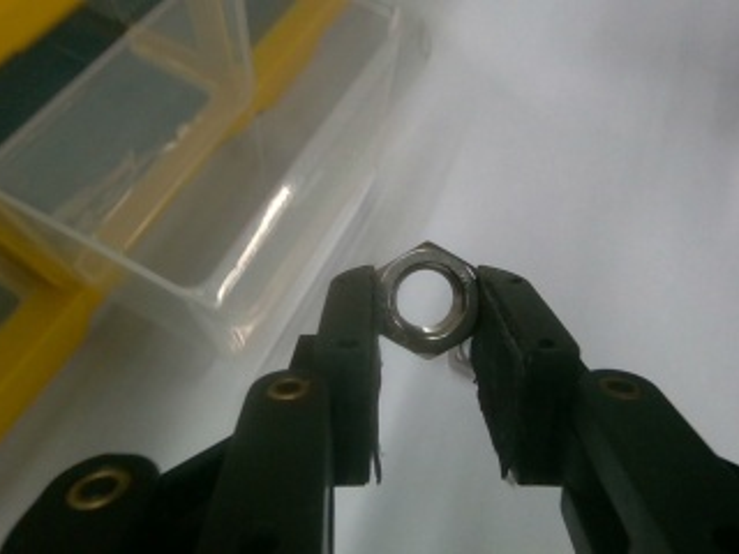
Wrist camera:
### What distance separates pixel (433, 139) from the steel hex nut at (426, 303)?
96 mm

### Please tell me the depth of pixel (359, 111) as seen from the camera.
275 mm

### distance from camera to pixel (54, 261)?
180 mm

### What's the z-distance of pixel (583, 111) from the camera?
294 mm

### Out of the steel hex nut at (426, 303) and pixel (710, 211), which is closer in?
the steel hex nut at (426, 303)

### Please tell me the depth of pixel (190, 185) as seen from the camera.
245 mm

